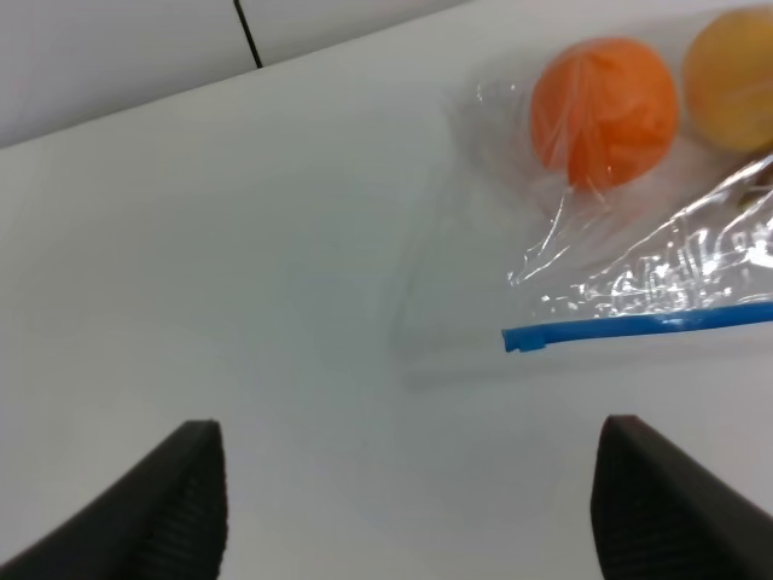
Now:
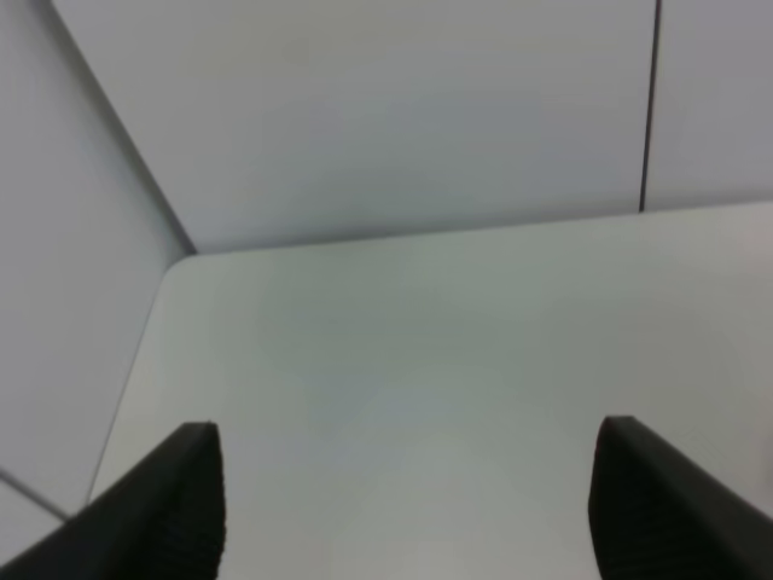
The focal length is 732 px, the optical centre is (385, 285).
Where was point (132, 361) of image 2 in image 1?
out of view
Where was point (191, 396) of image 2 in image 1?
out of view
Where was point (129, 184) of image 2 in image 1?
out of view
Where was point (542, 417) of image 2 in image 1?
[162, 399]
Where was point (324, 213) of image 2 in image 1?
out of view
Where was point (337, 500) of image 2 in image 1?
out of view
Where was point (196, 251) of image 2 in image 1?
out of view
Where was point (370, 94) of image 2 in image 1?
out of view
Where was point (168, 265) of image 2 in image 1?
out of view
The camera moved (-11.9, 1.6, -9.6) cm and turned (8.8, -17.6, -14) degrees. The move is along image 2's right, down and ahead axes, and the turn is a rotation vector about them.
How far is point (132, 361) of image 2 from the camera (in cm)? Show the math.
In image 1: out of view, so can't triangulate
Depth: about 63.1 cm
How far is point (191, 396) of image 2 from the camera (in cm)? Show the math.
In image 1: out of view, so can't triangulate
Depth: about 58.0 cm
